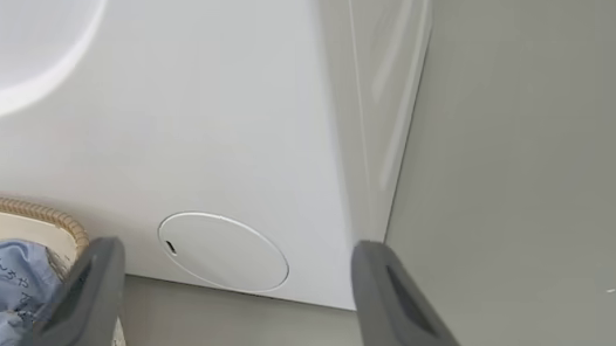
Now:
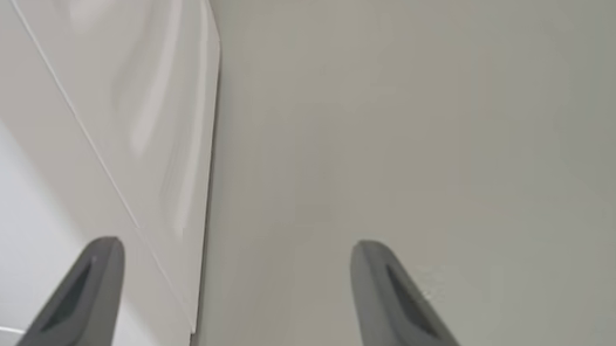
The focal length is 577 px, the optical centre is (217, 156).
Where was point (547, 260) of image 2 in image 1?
out of view
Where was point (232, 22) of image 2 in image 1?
[443, 4]
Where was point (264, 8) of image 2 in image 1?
out of view
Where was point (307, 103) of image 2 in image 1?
[513, 92]
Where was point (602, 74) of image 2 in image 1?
out of view
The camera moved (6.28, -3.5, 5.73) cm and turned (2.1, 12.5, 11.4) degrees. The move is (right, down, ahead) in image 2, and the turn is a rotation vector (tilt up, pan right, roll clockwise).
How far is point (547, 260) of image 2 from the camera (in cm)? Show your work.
Same point in image 1: out of view, so can't triangulate
Depth ≈ 42.0 cm
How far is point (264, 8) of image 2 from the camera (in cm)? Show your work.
Same point in image 1: out of view, so can't triangulate
Depth ≈ 71.4 cm
